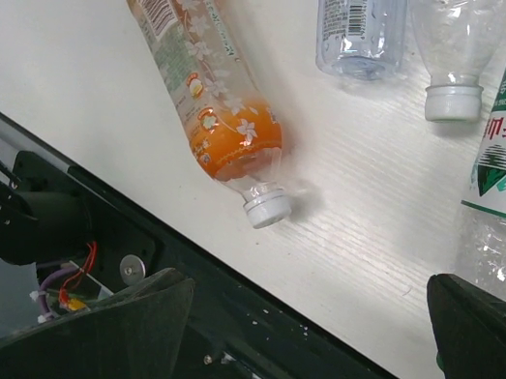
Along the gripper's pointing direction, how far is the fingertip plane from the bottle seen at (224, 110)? 151 mm.
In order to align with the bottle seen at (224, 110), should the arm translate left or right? Left.
